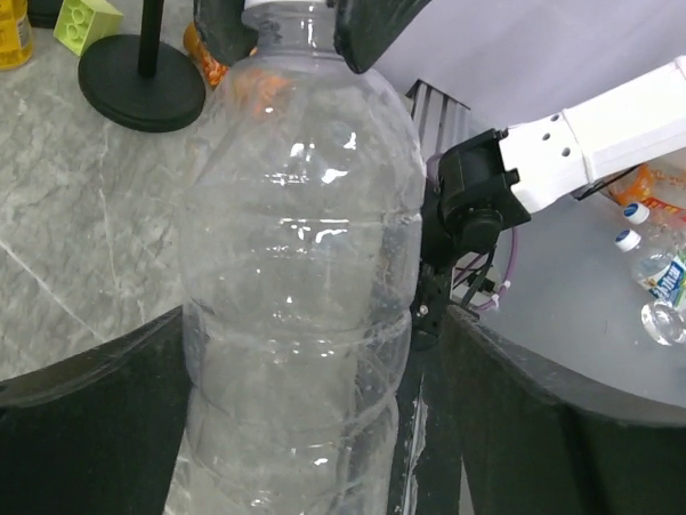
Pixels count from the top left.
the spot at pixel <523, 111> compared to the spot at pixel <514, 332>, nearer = The spot at pixel <514, 332>
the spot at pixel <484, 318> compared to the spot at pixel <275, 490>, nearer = The spot at pixel <275, 490>
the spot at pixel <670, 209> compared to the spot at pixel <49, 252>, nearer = The spot at pixel <49, 252>
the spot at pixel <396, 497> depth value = 0.36 meters
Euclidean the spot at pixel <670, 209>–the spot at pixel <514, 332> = 0.43 meters
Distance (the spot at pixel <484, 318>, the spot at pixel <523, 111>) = 0.35 meters
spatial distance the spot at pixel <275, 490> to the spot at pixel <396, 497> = 0.30 meters
